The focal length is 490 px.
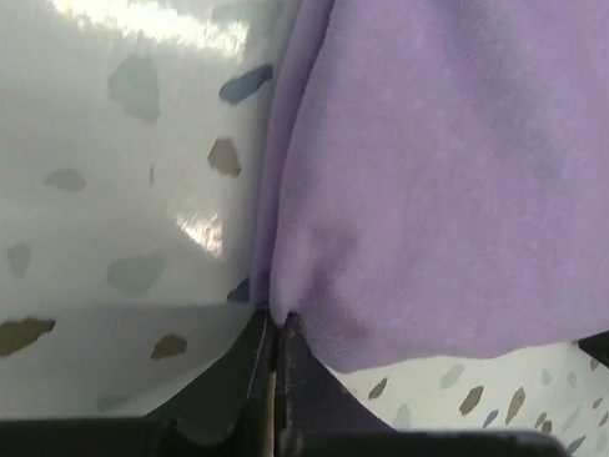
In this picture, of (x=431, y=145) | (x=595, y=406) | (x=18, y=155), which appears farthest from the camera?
(x=595, y=406)

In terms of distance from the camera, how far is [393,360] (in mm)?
172

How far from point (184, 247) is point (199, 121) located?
1.32 inches

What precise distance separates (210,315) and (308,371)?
5.4 cm

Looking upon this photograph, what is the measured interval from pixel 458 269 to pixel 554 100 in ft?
0.211

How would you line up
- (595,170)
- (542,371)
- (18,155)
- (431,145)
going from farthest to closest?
(542,371) → (595,170) → (431,145) → (18,155)

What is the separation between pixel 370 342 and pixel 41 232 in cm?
10.2

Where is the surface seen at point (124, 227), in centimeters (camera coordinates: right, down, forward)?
(-4.5, 0.0, 12.2)

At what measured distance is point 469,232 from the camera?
165mm

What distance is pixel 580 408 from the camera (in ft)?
0.946

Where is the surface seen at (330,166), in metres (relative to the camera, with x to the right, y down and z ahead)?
(0.007, -0.017, 0.135)

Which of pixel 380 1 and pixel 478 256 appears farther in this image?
pixel 478 256

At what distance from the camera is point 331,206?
0.138 m

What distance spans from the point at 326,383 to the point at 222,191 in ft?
0.209

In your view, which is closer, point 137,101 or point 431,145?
point 137,101

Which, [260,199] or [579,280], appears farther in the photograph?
[579,280]

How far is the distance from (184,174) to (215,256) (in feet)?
0.083

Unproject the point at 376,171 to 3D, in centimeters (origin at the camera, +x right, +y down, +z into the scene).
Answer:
(2.1, -1.7, 14.4)

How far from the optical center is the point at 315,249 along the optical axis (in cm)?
14.1

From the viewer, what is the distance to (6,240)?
4.29 inches

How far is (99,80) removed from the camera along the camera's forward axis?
0.110 m

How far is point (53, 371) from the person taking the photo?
0.402 ft

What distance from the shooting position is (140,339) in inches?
5.20
